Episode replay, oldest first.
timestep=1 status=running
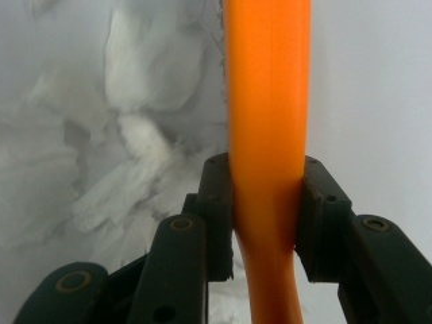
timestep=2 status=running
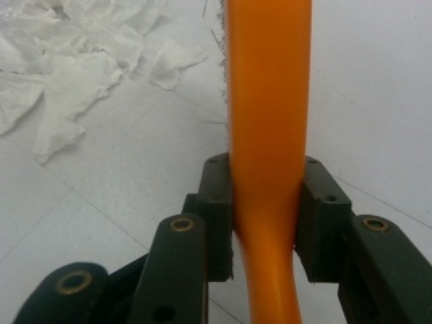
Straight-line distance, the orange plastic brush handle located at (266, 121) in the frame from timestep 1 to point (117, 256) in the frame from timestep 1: 11.6 cm.
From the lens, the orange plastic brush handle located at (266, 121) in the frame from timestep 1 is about 8.0 cm away.
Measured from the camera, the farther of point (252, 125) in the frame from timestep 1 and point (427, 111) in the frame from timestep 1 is point (427, 111) in the frame from timestep 1.
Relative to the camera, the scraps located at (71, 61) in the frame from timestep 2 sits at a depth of 24.0 cm.
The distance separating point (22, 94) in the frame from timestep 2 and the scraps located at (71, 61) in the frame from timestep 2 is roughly 4.3 cm.
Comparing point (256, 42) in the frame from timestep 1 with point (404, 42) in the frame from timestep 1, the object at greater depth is point (404, 42) in the frame from timestep 1.
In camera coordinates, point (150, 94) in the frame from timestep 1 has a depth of 15.1 cm.
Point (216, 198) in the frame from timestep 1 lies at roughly 7.7 cm from the camera.
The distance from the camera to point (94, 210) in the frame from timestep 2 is 17.5 cm.
